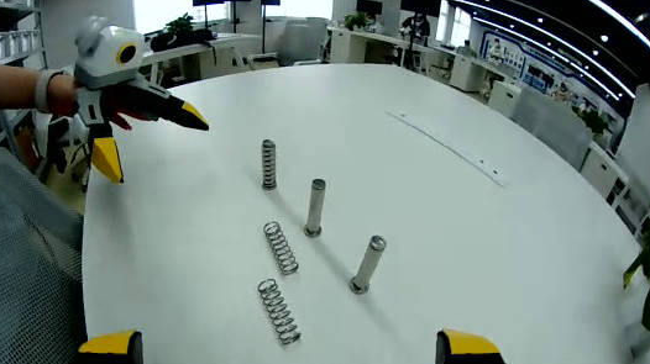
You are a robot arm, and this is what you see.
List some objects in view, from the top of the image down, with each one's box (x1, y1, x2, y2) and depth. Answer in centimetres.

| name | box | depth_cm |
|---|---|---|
| green potted plant | [345, 12, 371, 31] | 325.2 |
| green potted plant | [166, 14, 193, 36] | 212.6 |
| metal spring | [262, 139, 277, 190] | 26.6 |
| metal pin | [304, 179, 326, 238] | 24.5 |
| metal spring | [263, 221, 299, 275] | 23.3 |
| metal pin | [350, 236, 387, 294] | 20.0 |
| metal spring | [257, 279, 300, 345] | 18.2 |

